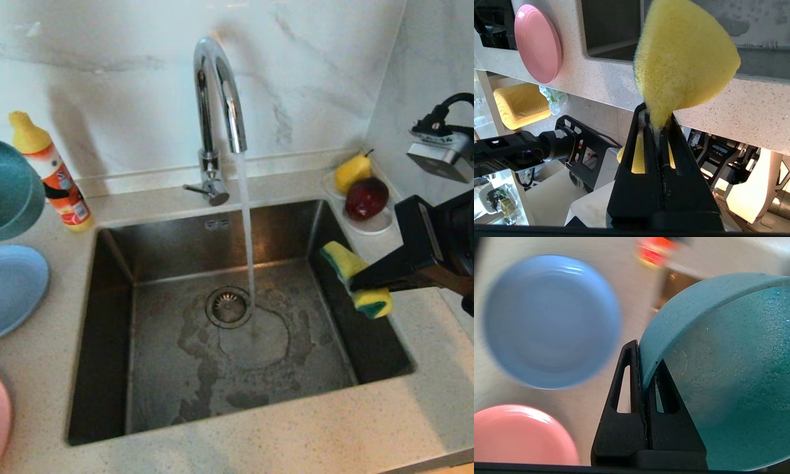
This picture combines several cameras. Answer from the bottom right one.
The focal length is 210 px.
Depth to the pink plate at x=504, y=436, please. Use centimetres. Approx. 32.7 cm.
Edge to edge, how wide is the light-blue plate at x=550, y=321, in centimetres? Approx. 21.1 cm.
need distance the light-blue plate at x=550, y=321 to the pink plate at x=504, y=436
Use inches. Approx. 7.6 in.
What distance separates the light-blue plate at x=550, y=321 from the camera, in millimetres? Approx. 344 mm.
